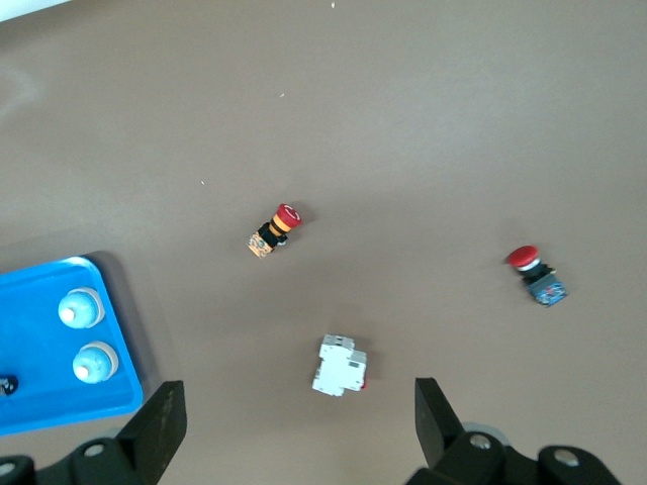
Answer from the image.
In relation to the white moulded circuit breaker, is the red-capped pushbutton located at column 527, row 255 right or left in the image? Right
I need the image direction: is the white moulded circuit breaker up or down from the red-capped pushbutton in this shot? Down
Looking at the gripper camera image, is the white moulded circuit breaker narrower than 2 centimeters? No
